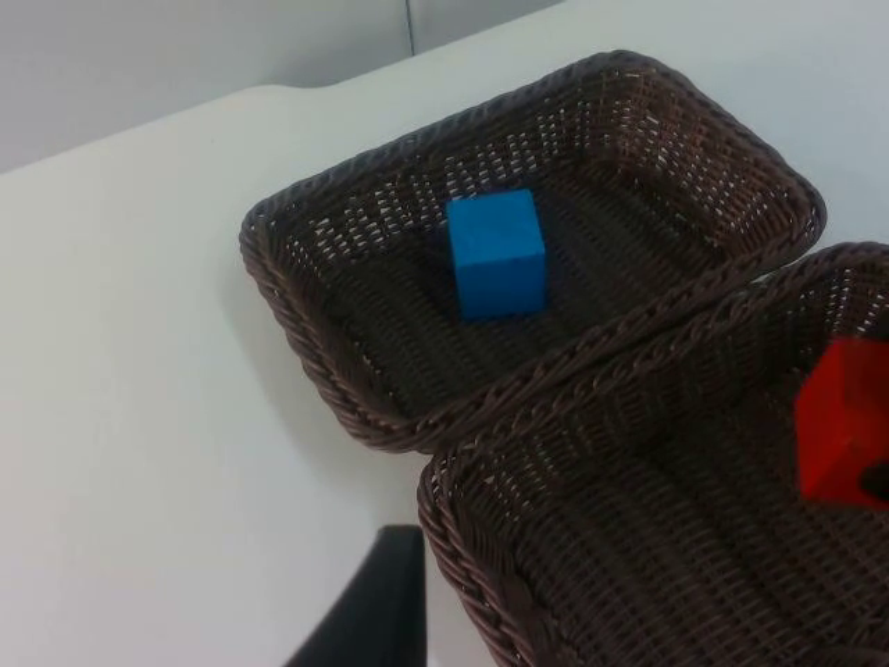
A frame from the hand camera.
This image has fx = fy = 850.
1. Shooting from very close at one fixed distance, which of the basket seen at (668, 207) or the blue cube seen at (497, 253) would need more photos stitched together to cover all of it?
The basket
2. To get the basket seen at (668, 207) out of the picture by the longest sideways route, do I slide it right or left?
Left
